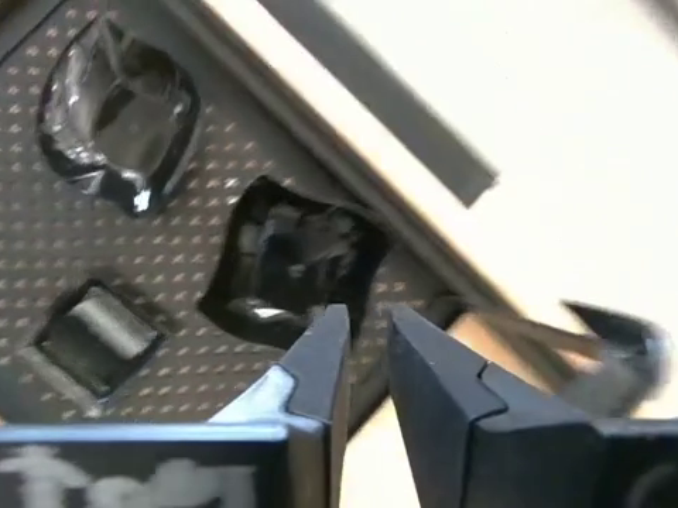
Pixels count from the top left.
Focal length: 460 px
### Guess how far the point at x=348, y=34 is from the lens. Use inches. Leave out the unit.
11.7

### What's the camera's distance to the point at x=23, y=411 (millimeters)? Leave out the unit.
264

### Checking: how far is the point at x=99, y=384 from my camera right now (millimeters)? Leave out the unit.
268

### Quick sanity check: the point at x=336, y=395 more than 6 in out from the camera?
Nope

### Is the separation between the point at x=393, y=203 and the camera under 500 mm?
Yep

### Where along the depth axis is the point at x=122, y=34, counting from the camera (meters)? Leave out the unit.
0.253

